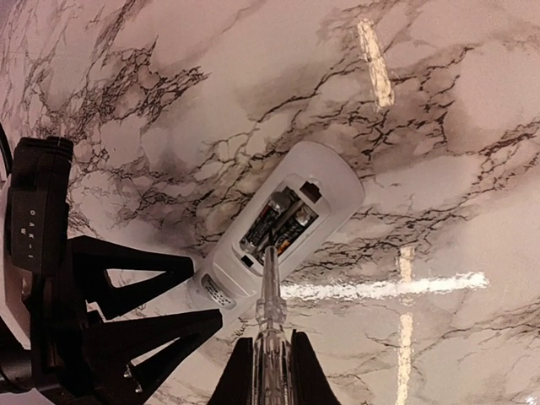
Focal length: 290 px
Measure the spot at pixel (16, 118) to the spot at pixel (153, 164), straight line.
(a) 33.9 centimeters (b) 20.3 centimeters

a

Camera distance of the spot at pixel (336, 146)?
(a) 5.6 centimeters (b) 14.6 centimeters (c) 3.5 centimeters (d) 9.0 centimeters

b

I need to know which is nearer the camera, the spot at pixel (119, 29) or the spot at pixel (33, 107).
(a) the spot at pixel (33, 107) (b) the spot at pixel (119, 29)

b

Does the spot at pixel (153, 164) sit beyond the 16 centimeters mark from the camera?
(a) No (b) Yes

b

Not the pixel distance, the real one: how far is the spot at pixel (33, 107) from the spot at pixel (119, 29)?
(a) 33.2 centimeters (b) 20.9 centimeters

b

Report the depth value at the spot at pixel (283, 24).
(a) 8.4 centimeters (b) 14.1 centimeters

b

i need the depth for the spot at pixel (111, 252)
(a) 8.8 centimeters (b) 29.3 centimeters (c) 4.8 centimeters (d) 16.1 centimeters

d

